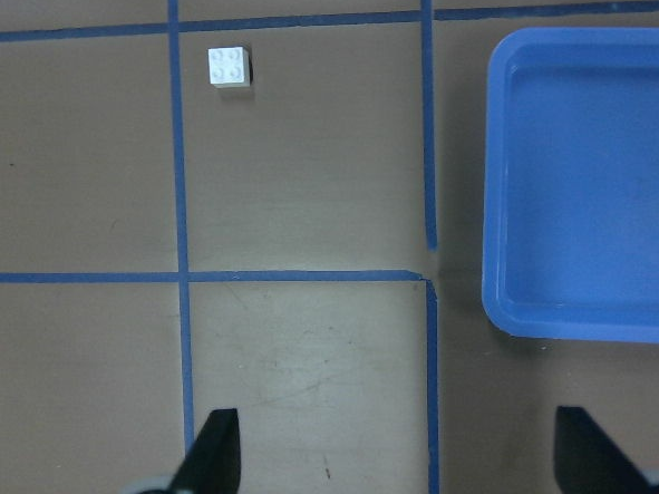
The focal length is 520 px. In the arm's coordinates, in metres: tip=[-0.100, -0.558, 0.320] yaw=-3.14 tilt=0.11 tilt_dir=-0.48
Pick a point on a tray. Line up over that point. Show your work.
Tray: at (598, 229)
Going straight down, the gripper lands at: (407, 270)
Gap right in the image ≈ 0.172 m
Gap up in the image ≈ 0.039 m
Image right, in the arm's axes = (cos(yaw), sin(yaw)) = (cos(-3.14), sin(-3.14)) = (-1.000, -0.002)
Image up, in the arm's axes = (-sin(yaw), cos(yaw)) = (0.002, -1.000)
Move = gap right × image right + gap up × image up = 0.172 × (-1.000, -0.002) + 0.039 × (0.002, -1.000) = (-0.172, -0.039) m
Goal = tip + move = (-0.100, -0.558) + (-0.172, -0.039) = (-0.272, -0.597) m
Distance to move = √((-0.172)² + (-0.039)²) = 0.176 m
Already lined up (within 0.02 m)? 0.176 ≥ 0.02, so no
